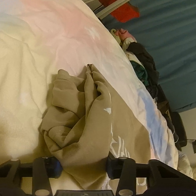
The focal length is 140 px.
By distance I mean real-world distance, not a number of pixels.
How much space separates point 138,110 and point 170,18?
1.383m

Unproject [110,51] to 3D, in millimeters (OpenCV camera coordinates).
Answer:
(43, -160, 472)

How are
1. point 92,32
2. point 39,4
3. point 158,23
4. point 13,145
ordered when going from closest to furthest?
point 13,145, point 39,4, point 92,32, point 158,23

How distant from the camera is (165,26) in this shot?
4.283 ft

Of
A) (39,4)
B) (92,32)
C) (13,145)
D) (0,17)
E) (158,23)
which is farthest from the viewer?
(158,23)

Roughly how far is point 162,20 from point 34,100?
1.611 m

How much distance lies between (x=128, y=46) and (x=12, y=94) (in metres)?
1.196

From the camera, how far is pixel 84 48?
313 mm

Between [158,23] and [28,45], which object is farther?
[158,23]

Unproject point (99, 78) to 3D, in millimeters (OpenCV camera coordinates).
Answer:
(3, -28, 203)

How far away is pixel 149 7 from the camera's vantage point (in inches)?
47.50

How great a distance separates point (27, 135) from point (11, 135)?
18mm

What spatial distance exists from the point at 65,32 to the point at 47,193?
0.297m

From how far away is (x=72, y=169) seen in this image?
0.117 m

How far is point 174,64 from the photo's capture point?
5.077 feet

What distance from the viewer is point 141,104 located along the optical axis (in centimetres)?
49.7

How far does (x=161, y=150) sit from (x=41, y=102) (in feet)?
1.829

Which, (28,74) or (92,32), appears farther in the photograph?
(92,32)

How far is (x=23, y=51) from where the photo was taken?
16.0cm

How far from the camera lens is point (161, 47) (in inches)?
57.61

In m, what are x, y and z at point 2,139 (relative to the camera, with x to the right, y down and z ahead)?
(-0.089, 0.036, 0.106)

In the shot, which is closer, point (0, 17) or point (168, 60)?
point (0, 17)

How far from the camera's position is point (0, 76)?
0.401 feet
